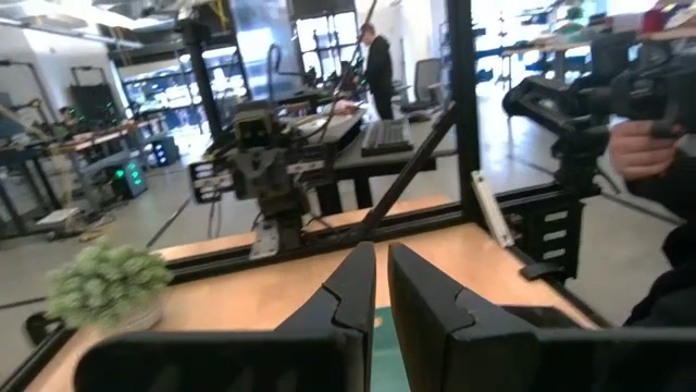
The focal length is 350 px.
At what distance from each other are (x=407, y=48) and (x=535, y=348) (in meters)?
5.176

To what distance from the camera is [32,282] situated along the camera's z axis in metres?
2.819

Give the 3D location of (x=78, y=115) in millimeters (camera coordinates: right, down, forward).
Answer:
(-3343, -1021, 4279)

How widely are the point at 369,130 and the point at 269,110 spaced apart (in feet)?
2.772

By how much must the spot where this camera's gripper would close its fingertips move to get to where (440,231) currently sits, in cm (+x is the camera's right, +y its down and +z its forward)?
(16.7, 4.4, 58.4)

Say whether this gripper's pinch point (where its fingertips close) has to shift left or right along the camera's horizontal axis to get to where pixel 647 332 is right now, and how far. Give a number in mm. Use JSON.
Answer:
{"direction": "right", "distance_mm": 20}

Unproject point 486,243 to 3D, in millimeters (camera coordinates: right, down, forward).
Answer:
(241, 78, 622)

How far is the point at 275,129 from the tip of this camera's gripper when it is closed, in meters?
0.416

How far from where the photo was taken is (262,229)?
76.5 cm

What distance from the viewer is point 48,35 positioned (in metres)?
4.273

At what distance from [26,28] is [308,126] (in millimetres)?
4942

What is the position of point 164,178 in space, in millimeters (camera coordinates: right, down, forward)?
(-2805, -318, 5279)

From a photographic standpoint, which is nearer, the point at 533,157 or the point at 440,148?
the point at 440,148

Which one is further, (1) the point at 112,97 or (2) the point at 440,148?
(1) the point at 112,97

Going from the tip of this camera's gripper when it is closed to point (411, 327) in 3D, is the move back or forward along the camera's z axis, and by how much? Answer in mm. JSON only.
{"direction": "back", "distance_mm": 30}

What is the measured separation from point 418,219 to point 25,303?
3125 millimetres

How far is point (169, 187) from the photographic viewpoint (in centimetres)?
490.0

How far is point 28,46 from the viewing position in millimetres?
4098

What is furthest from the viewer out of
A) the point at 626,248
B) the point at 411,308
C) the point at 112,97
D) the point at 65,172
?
the point at 112,97

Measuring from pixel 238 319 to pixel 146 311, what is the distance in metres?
0.134

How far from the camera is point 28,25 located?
13.352ft

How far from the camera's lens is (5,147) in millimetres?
3382

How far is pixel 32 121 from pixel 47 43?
4.171ft

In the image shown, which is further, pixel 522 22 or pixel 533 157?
pixel 522 22

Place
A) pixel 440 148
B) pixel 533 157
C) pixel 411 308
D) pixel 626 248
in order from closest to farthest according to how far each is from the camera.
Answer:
1. pixel 411 308
2. pixel 440 148
3. pixel 626 248
4. pixel 533 157

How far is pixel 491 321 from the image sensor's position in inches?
2.37

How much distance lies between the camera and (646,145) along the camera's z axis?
0.546 metres
